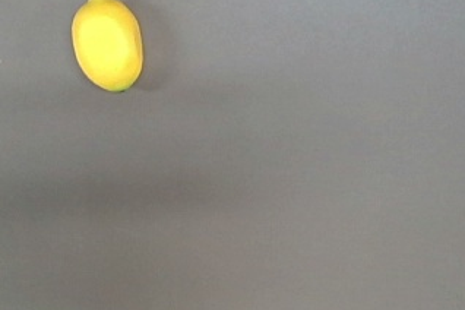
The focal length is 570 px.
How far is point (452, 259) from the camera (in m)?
0.589
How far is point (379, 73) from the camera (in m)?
0.551
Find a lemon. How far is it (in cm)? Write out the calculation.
Location: (108, 43)
Endpoints: (72, 41), (141, 41)
Size in pixels = 141 − 72 = 69 px
Physical size ≈ 6.2 cm
Distance from the camera = focal length × physical size / size in pixels = 570 × 6.2 / 69 = 51.2 cm
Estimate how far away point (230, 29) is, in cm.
54.9
